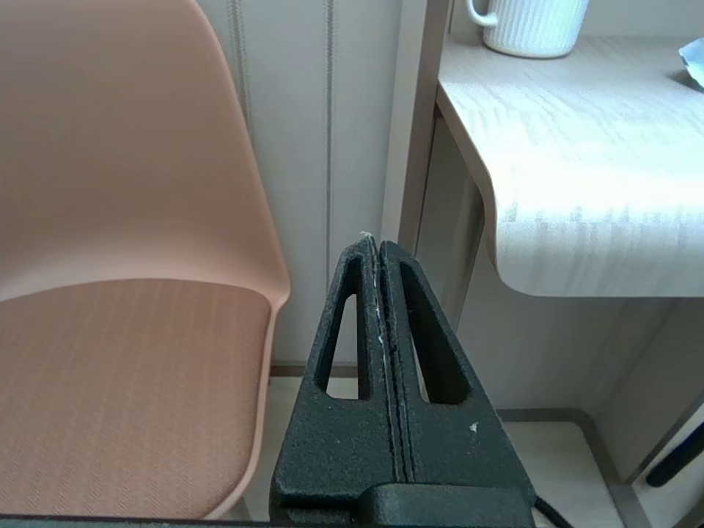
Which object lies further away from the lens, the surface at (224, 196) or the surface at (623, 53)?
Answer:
the surface at (224, 196)
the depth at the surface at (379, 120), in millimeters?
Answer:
680 mm
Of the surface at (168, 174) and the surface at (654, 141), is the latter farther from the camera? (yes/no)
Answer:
no
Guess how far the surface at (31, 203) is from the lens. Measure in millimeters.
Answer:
655 mm
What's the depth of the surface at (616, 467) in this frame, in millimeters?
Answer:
893 mm
